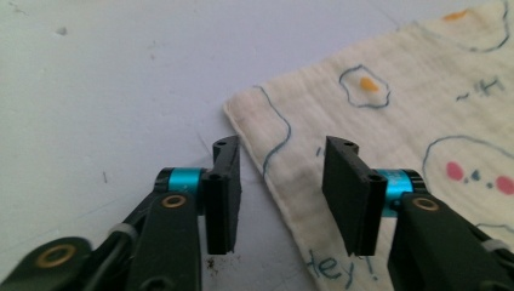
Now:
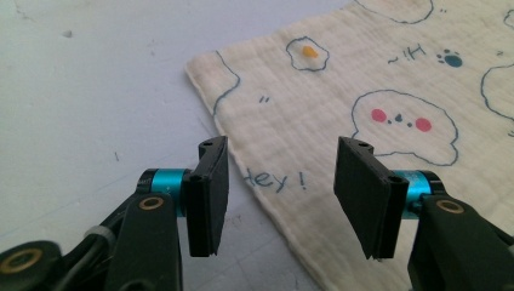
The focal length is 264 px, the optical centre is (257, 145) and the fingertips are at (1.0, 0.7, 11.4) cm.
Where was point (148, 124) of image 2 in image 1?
[143, 140]
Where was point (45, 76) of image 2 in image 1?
[33, 79]
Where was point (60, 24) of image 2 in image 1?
[54, 20]
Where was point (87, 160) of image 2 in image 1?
[72, 180]
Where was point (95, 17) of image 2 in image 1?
[92, 13]
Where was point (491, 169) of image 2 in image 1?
out of view
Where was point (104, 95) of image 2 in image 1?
[97, 103]
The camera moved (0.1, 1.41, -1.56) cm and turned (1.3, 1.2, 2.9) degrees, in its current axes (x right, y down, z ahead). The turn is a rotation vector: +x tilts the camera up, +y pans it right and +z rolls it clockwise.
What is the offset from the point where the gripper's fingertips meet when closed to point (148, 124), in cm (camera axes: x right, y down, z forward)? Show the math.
Match in image 1: (143, 140)
Lens distortion: small
With the camera's turn undone = (143, 140) rotated by (-1.3, -1.2, -2.9) degrees = (136, 152)
Disparity in y = 152 − 124 = 28 px
Pixels from centre = 152 − 145 = 7 px
Depth = (focal length × move down − pixels from centre × move ahead) / disparity = (264 × 1.41 − 7 × (-1.56)) / 28 = (372.24 − (-10.92)) / 28 = 383.16 / 28 = 13.7 cm
Right of the camera = (x − centre x) × depth / focal length = (148 − 257) × 13.7 / 264 = -5.7 cm
Down from the camera = (y − centre y) × depth / focal length = (124 − 145) × 13.7 / 264 = -1.1 cm
Offset = (right, down, depth) − fingertips = (-5.7, -1.1, 13.7) − (1.0, 0.7, 11.4) = (-6.7, -1.8, 2.3) cm
If I closed now, would that point be between the fingertips? no
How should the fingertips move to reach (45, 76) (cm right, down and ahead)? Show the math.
Match in image 1: (33, 79)
Lens distortion: small
With the camera's turn undone = (33, 79) rotated by (-1.3, -1.2, -2.9) degrees = (22, 96)
Disparity in x = 22 − 45 = -23 px
Pixels from centre = 22 − 257 = -235 px
Depth = (focal length × move right − pixels from centre × move ahead) / disparity = (264 × 0.1 − (-235) × (-1.56)) / (-23) = (26.4 − 366.6) / (-23) = -340.2 / (-23) = 14.8 cm
Right of the camera = (x − centre x) × depth / focal length = (45 − 257) × 14.8 / 264 = -11.9 cm
Down from the camera = (y − centre y) × depth / focal length = (76 − 145) × 14.8 / 264 = -3.9 cm
Offset = (right, down, depth) − fingertips = (-11.9, -3.9, 14.8) − (1.0, 0.7, 11.4) = (-12.9, -4.6, 3.4) cm
If I closed now, would that point be between the fingertips? no
